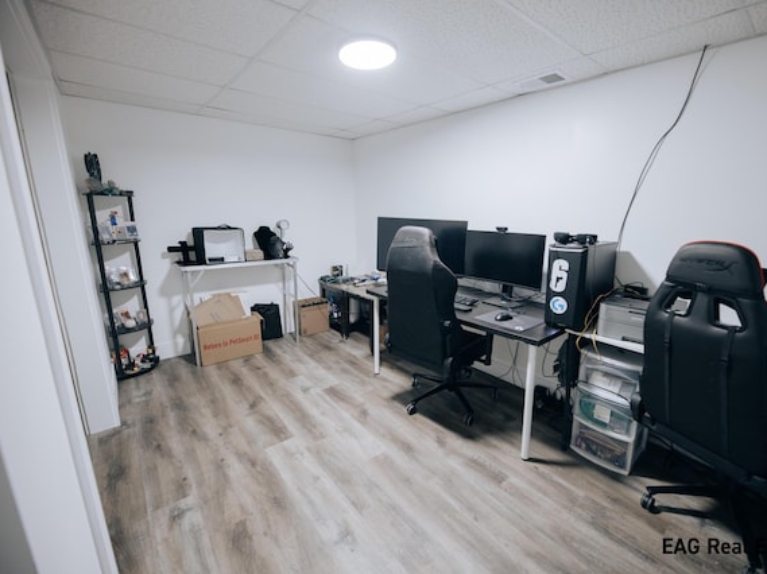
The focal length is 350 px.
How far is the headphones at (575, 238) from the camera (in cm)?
200.6
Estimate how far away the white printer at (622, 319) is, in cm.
185.7
